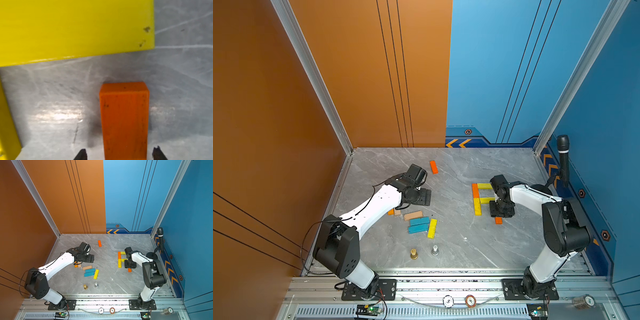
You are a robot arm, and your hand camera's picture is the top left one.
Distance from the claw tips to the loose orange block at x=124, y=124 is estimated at 2.8 cm.
